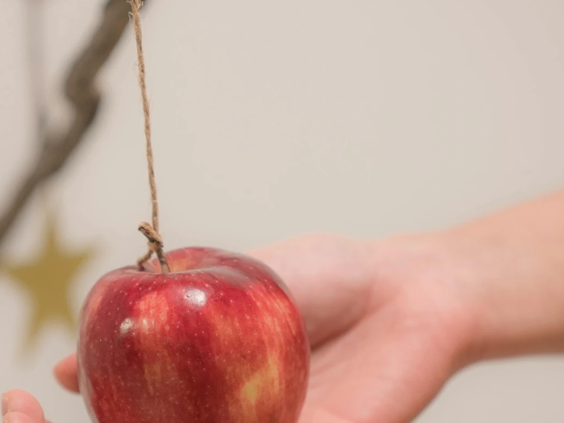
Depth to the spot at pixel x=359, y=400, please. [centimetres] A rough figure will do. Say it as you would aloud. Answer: Forty-one centimetres
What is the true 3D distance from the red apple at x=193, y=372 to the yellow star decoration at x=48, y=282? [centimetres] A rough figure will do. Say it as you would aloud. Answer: Twenty-one centimetres
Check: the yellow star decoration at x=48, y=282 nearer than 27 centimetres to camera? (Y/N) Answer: N
